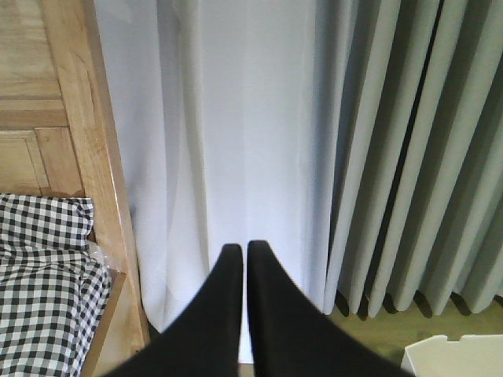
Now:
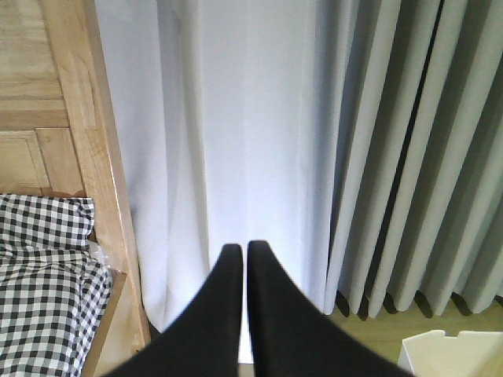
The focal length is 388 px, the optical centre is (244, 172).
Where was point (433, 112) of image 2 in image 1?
[433, 111]
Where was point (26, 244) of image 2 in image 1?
[25, 244]
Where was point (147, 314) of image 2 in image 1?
[146, 314]
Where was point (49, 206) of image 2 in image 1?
[48, 206]
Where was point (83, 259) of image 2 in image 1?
[82, 259]
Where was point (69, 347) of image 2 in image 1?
[68, 347]
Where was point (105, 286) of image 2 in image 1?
[105, 286]
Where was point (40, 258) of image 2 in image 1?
[39, 258]
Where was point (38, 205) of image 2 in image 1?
[37, 205]
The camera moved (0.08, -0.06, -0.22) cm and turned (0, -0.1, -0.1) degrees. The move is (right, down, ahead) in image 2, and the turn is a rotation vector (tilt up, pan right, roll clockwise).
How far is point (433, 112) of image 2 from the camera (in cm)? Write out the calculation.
In image 1: (433, 111)
Lens distortion: small
With the camera's turn undone = (433, 111) rotated by (0, 0.1, 0.1) degrees = (434, 111)
Shift in x = 434 - 433 = 1 px, too small to triangulate
Depth by eye ≈ 90.9 cm
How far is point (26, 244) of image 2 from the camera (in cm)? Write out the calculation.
In image 1: (25, 244)
Lens distortion: small
With the camera's turn undone = (25, 244) rotated by (0, 0.1, 0.1) degrees = (26, 244)
Shift in x = 26 - 26 = 0 px, too small to triangulate
Depth by eye ≈ 73.6 cm
